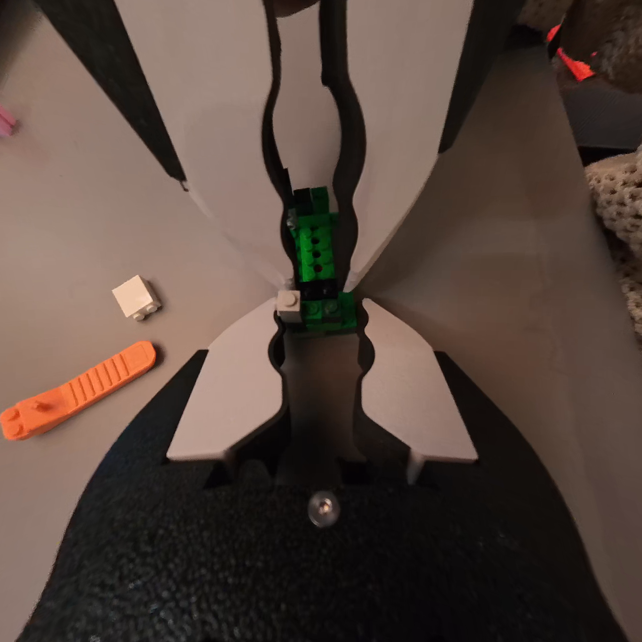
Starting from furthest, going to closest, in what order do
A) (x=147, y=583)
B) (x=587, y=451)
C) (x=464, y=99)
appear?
1. (x=587, y=451)
2. (x=464, y=99)
3. (x=147, y=583)

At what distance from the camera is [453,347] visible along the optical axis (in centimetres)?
13.9

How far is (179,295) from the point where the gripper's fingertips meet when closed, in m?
0.082

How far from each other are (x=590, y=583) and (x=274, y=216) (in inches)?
3.90

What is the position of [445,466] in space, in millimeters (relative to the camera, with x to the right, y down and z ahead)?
(28, 33, 61)

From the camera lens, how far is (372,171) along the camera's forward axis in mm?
72

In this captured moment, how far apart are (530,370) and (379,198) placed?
0.395ft

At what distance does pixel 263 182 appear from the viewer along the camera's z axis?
0.233ft

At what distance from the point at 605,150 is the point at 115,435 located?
0.525 metres

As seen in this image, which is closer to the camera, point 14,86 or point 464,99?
point 464,99

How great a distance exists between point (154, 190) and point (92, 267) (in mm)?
62

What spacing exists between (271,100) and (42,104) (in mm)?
264

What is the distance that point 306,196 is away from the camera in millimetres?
124

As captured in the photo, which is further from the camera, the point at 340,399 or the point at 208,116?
the point at 340,399

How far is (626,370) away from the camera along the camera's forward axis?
13.2cm

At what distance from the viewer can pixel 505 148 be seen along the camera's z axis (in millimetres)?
172

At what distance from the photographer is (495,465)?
60mm

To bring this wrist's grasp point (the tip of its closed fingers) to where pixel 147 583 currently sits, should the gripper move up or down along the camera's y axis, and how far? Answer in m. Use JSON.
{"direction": "down", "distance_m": 0.049}

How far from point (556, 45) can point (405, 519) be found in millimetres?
1062

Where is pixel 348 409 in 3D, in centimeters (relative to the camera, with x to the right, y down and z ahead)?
(1.3, 4.4, 13.3)

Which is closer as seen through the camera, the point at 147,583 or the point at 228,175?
the point at 147,583

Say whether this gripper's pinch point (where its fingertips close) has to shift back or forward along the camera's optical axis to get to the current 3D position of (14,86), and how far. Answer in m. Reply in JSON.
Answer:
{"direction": "forward", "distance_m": 0.063}

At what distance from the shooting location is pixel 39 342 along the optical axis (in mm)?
149

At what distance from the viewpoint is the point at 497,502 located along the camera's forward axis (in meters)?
0.054

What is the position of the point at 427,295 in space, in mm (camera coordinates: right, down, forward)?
(59, -14, 148)

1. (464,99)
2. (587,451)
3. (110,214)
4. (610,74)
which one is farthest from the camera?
(610,74)

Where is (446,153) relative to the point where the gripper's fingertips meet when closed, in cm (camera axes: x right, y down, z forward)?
(8.1, -9.9, 3.0)
